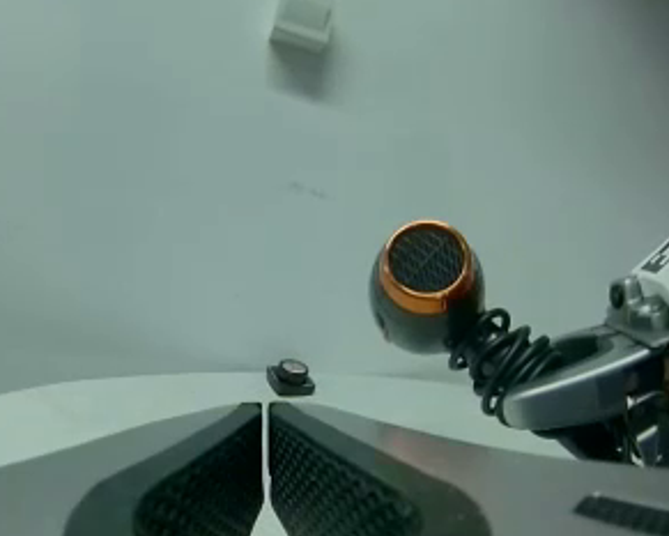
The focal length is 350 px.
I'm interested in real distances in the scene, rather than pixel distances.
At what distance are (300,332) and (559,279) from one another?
662mm

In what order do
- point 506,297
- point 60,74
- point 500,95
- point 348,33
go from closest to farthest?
1. point 60,74
2. point 348,33
3. point 500,95
4. point 506,297

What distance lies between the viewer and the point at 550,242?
776mm

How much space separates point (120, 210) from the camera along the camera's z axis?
0.439 metres

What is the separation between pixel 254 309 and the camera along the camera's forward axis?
55.3 cm

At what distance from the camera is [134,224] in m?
0.452

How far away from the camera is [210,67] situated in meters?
0.440

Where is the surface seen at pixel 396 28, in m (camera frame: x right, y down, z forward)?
(0.122, -0.409, 0.529)

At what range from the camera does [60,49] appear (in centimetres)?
34.7

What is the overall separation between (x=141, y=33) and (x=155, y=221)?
28.9 cm

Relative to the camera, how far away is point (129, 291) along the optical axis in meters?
0.470

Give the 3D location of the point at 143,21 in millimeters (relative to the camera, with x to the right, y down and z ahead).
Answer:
(-267, -364, 385)

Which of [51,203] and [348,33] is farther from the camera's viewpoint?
[348,33]

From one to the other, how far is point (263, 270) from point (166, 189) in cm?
19.6

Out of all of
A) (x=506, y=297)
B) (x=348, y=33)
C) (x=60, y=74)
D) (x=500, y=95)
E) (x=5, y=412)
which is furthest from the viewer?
(x=506, y=297)

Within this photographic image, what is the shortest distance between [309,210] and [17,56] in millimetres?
522

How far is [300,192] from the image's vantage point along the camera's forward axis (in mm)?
535

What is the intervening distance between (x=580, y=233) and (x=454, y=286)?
829 mm

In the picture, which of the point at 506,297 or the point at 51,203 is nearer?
the point at 51,203

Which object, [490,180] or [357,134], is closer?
[357,134]

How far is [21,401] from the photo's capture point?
0.315 meters

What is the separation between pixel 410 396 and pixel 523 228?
1.396 ft

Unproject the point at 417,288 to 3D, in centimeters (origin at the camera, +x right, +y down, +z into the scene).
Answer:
(5.0, 1.3, 21.1)
